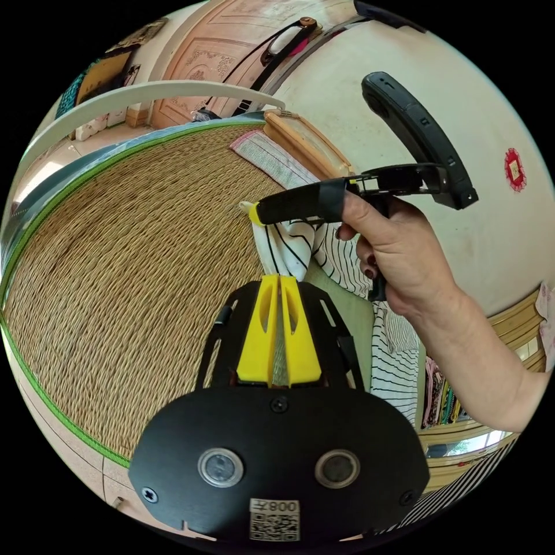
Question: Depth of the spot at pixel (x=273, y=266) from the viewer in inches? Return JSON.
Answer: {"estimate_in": 10.9}

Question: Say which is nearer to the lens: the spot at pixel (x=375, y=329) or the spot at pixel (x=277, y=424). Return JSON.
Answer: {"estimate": "spot at pixel (x=277, y=424)"}

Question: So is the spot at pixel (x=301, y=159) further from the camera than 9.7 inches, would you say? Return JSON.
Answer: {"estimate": true}

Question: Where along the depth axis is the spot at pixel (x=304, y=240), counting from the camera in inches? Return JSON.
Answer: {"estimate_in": 11.8}

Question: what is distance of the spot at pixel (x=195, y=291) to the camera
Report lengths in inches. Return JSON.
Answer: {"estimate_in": 8.3}

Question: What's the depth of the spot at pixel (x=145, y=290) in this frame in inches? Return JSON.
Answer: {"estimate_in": 6.6}

